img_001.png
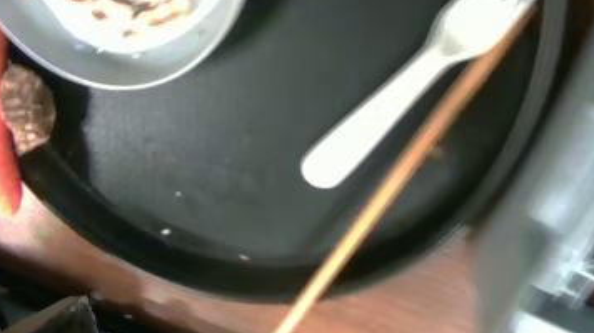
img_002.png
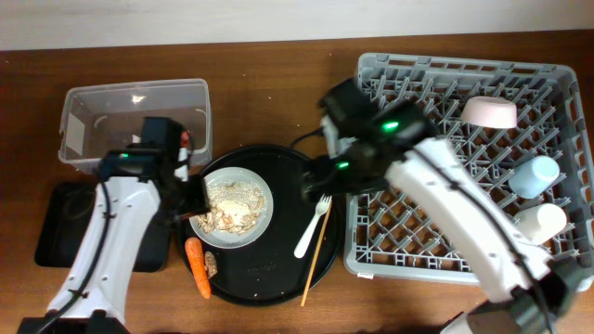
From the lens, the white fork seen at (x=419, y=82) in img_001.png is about 10 inches away.
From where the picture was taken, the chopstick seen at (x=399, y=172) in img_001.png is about 11 inches away.
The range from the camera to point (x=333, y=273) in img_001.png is 12 inches.
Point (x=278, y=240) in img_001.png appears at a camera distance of 13 inches.
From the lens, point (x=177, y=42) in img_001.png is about 12 inches away.
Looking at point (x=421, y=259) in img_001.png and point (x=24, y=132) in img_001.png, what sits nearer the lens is point (x=421, y=259) in img_001.png.
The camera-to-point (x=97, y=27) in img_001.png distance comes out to 13 inches.
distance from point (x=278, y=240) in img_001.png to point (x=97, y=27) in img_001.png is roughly 7 inches
